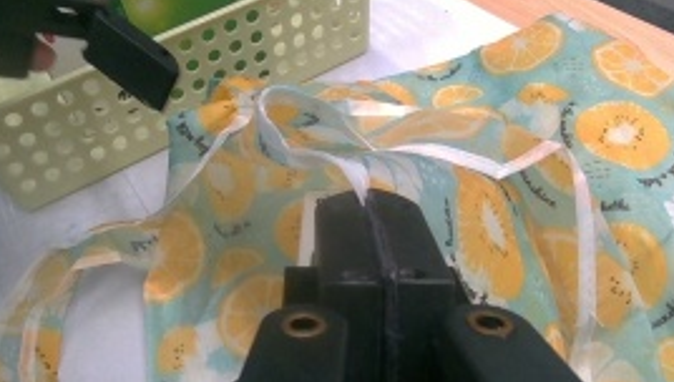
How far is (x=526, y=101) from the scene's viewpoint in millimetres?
333

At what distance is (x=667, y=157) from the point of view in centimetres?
29.2

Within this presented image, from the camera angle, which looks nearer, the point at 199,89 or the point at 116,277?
the point at 116,277

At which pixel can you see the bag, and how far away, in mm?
(660, 232), 268 mm

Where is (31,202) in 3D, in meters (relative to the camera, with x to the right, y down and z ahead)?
(-0.192, 0.007, 0.334)

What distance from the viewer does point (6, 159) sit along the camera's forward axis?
11.96 inches

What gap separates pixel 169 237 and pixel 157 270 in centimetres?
2.0

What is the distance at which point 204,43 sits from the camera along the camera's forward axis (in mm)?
328

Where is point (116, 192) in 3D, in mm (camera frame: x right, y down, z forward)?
(-142, 1, 345)

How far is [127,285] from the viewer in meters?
0.298

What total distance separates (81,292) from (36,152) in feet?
0.287

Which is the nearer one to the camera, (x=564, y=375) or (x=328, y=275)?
(x=564, y=375)

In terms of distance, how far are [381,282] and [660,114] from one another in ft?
0.936

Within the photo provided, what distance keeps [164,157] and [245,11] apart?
0.109 meters

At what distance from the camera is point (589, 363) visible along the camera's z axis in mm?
236

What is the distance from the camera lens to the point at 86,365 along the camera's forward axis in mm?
267

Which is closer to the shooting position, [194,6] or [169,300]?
[169,300]

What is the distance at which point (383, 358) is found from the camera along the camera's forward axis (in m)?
0.081
